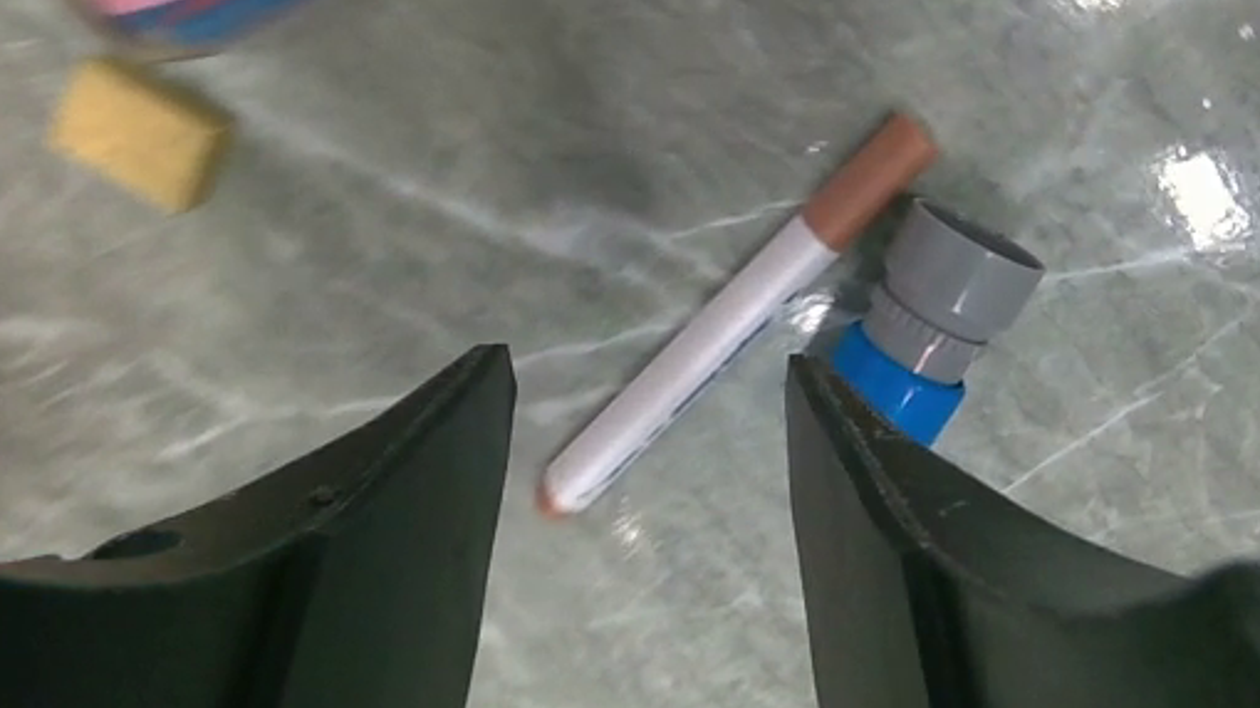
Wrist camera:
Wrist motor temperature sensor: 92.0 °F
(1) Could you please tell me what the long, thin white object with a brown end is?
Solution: A marker pen
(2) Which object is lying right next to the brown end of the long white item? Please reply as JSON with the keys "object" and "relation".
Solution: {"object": "blue object with a grey top", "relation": "next to"}
(3) Give an estimate of the distance between the item at pixel [927, 315] and the brown cap at pixel [872, 177]. Answer in centimetres.
Solution: 3.1
(4) What's your best estimate of how long the brown cap at pixel [872, 177] is (centimetres)?
Solution: 3.0
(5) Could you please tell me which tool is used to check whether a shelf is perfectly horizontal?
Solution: A spirit level
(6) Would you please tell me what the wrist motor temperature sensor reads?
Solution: The wrist motor temperature sensor reads 92.0 °F.
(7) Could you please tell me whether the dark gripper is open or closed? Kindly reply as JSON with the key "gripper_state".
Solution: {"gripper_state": "open"}
